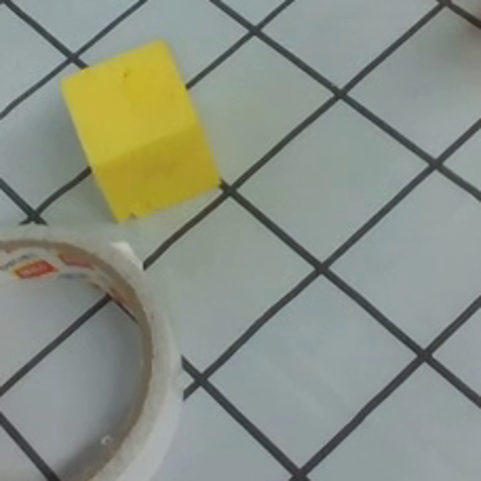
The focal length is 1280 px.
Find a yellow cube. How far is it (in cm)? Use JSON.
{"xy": [127, 102], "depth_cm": 37.2}
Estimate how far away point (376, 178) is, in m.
0.385
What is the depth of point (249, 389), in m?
0.353
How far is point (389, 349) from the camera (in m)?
0.353
